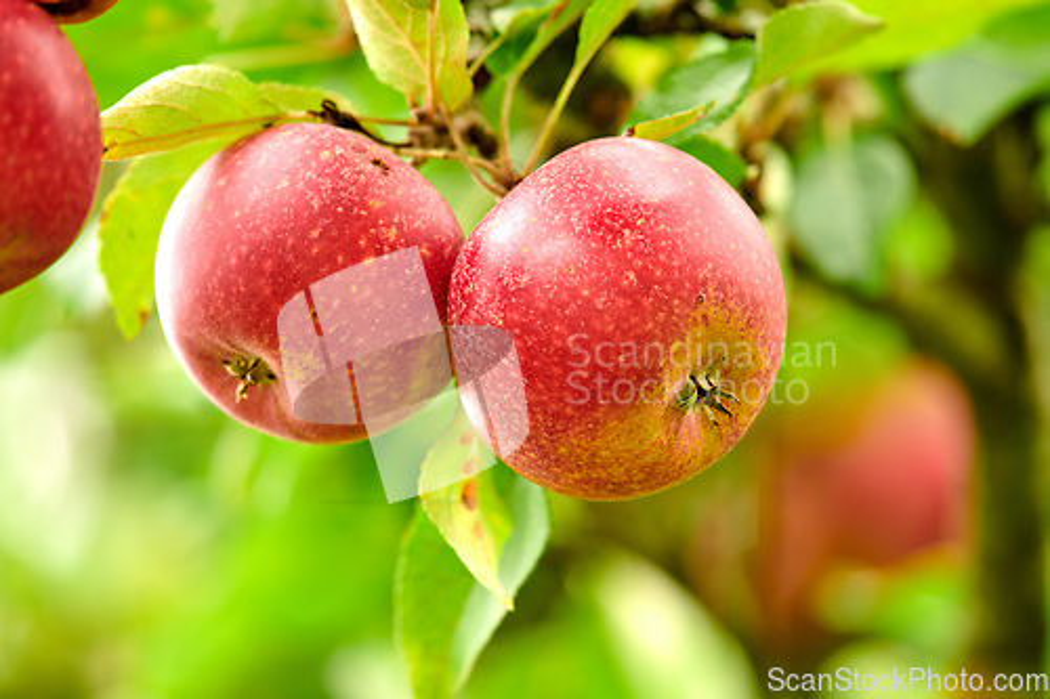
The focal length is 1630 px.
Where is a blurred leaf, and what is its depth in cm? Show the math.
Location: (198, 110)
Edge pixels: (103, 124), (337, 97)
Size in pixels = √((337 − 103)² + (124 − 97)²) = 236 px
Physical size ≈ 4.8 cm
Depth = focal length × physical size / size in pixels = 1630 × 4.8 / 236 = 33.2 cm
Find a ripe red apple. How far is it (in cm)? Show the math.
Location: (622, 315)
Edge pixels: (614, 139), (631, 496)
Size in pixels = √((631 − 614)² + (496 − 139)²) = 357 px
Physical size ≈ 6.9 cm
Depth = focal length × physical size / size in pixels = 1630 × 6.9 / 357 = 31.5 cm
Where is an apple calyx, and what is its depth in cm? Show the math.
Location: (704, 395)
Edge pixels: (683, 389), (738, 404)
Size in pixels = √((738 − 683)² + (404 − 389)²) = 57 px
Physical size ≈ 1.1 cm
Depth = focal length × physical size / size in pixels = 1630 × 1.1 / 57 = 31.5 cm
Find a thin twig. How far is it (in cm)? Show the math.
Location: (446, 156)
Edge pixels: (391, 147), (498, 168)
Size in pixels = √((498 − 391)² + (168 − 147)²) = 109 px
Physical size ≈ 2.4 cm
Depth = focal length × physical size / size in pixels = 1630 × 2.4 / 109 = 35.9 cm
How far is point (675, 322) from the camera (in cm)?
30.8
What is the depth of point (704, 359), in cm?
32.0
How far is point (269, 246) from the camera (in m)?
0.319
